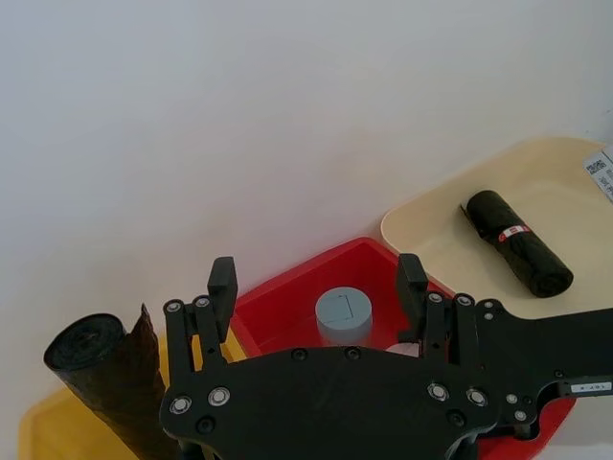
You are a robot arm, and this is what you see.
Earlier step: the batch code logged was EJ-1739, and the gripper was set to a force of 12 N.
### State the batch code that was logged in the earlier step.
The batch code logged was EJ-1739.

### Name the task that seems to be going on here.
Sorting items into bins

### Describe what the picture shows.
A black two-fingered gripper hovers over red, yellow and cream bins against a pale wall, with dark rolls and a grey round-topped object among them.

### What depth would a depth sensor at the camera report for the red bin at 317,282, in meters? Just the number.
0.418

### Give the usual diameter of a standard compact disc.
About 12 centimetres

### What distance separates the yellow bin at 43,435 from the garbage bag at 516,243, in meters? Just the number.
0.502

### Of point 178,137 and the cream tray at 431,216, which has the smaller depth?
point 178,137

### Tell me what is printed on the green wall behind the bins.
The wall is white and plain, with nothing printed on it.

